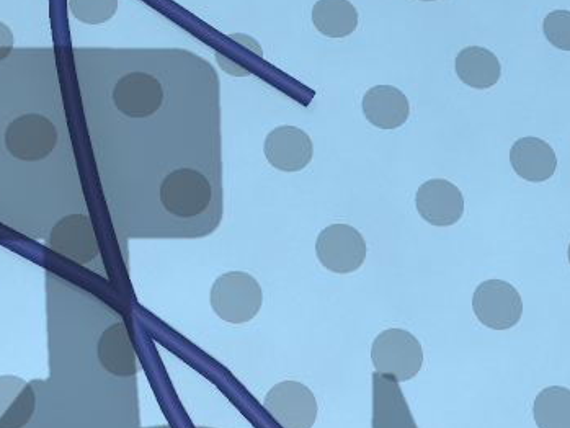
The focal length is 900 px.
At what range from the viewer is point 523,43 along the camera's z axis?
24.8 centimetres

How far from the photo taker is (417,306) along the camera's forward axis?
8.74 inches

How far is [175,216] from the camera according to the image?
0.220 meters

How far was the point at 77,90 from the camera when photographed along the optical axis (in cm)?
22.2

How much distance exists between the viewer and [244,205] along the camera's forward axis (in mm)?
223

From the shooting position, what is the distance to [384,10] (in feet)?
0.805

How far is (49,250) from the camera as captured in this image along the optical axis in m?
0.209
